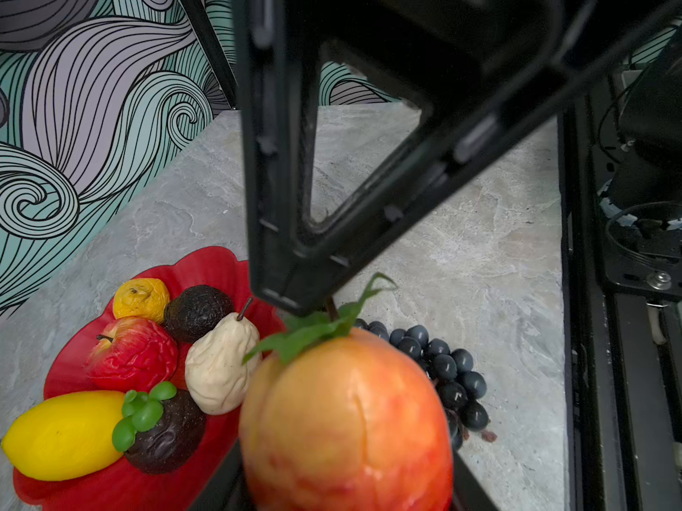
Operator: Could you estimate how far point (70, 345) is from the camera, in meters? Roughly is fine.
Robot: The depth is 0.30 m.
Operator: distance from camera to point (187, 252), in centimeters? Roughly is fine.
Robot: It's roughly 43 cm from the lens.
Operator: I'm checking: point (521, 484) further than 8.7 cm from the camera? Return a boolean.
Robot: True
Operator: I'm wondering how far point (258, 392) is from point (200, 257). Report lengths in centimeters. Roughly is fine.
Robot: Roughly 32 cm in a straight line.
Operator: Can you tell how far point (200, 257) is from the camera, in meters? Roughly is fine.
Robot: Depth: 0.34 m.
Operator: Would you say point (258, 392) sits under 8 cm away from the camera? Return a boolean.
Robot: True
